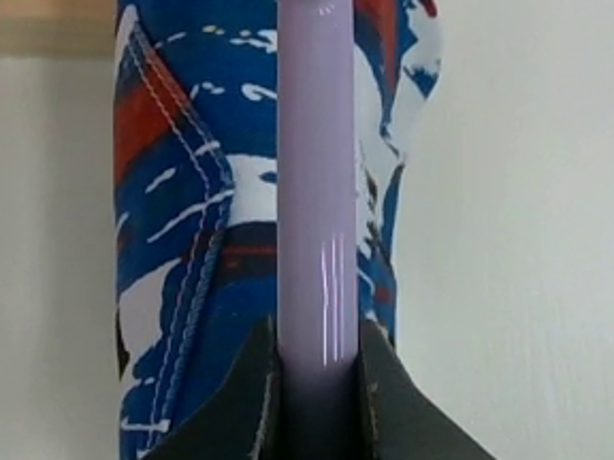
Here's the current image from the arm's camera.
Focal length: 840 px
> Distance from the spot at pixel (502, 145) to the spot at pixel (88, 433) (m)? Round it. Leave out the unit.
0.28
> Distance from the spot at pixel (297, 11) to the spot at pixel (43, 88) (m)? Round it. Leave out the unit.
0.32
> Distance from the spot at pixel (1, 199) to the spot at pixel (346, 92) (m)? Round it. Leave out the unit.
0.32
> Tell me the distance between the camera and the spot at pixel (346, 92). Answer in m. Round it. Leave out the unit.
0.13
> At what distance from the camera does the spot at pixel (352, 145) appear (m)? Round it. Leave out the unit.
0.13
> Check which of the spot at pixel (43, 88) and the spot at pixel (297, 11) is farther from the camera.
spot at pixel (43, 88)
> Work out whether the spot at pixel (502, 145) or the spot at pixel (88, 433) is the more distant one.
spot at pixel (502, 145)
